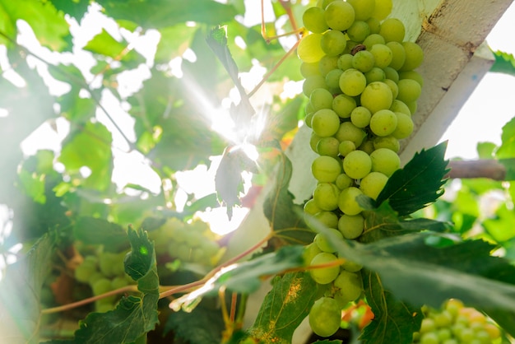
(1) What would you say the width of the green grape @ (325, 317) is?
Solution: It's about 17 mm across.
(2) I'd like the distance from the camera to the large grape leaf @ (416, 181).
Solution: Approximately 332 mm.
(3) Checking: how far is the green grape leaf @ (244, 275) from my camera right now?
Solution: About 271 mm from the camera.
